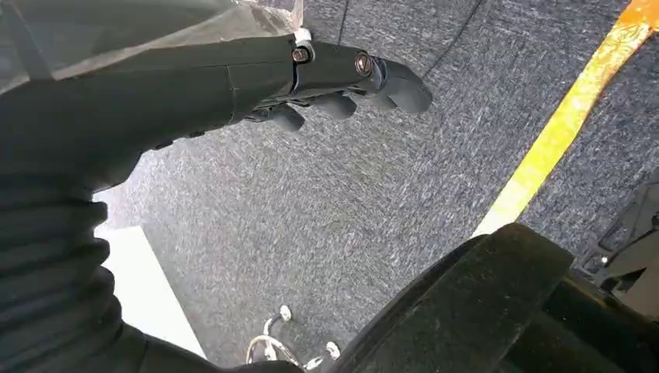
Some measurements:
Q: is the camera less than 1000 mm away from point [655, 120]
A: yes
